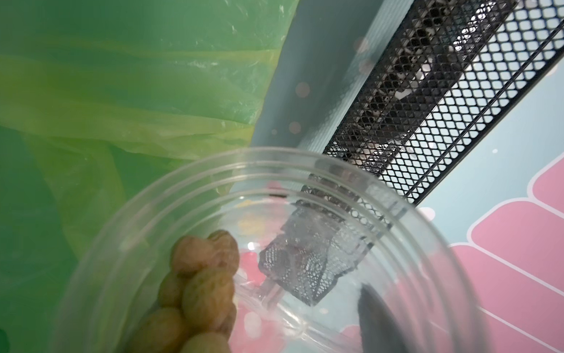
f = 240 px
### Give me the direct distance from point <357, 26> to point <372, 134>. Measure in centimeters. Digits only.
19.9

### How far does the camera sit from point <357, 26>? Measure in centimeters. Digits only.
33.1

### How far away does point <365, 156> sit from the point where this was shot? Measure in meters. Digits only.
0.219

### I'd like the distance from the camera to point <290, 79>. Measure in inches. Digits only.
15.0

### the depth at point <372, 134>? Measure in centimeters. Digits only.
20.8

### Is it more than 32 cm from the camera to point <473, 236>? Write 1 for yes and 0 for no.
1

